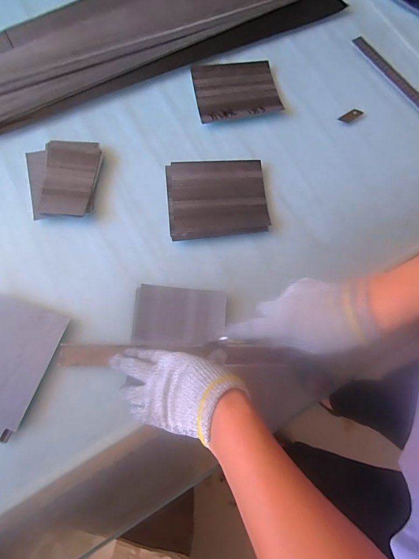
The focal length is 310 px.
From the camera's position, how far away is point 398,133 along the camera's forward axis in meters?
0.54

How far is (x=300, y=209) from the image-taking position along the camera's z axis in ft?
1.62

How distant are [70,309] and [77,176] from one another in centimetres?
20.7

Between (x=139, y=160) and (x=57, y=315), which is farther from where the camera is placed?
(x=139, y=160)

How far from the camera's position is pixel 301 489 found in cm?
21.1

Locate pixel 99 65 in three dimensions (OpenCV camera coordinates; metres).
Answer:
(-0.195, -0.377, 0.547)

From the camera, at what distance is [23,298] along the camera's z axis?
431mm

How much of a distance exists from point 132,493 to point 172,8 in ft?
2.63

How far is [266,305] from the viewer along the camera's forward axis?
13.91 inches

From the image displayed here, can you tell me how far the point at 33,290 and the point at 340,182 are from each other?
502 mm

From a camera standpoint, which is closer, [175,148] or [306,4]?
[175,148]

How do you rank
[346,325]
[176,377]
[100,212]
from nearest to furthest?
1. [346,325]
2. [176,377]
3. [100,212]

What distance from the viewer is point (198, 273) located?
452 mm

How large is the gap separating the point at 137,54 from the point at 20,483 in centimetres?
68.4

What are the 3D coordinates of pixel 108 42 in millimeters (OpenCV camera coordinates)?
(-181, -424, 553)

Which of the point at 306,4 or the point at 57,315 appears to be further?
the point at 306,4

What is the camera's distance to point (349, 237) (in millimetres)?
480

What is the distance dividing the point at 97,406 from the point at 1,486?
0.459 feet

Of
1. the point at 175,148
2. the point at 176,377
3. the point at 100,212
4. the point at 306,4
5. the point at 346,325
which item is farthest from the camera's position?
the point at 306,4

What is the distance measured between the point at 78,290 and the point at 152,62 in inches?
16.95

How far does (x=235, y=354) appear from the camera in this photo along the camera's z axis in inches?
16.08

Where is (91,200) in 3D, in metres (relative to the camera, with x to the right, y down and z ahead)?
(-0.181, -0.121, 0.473)

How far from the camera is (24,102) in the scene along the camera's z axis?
1.727 ft
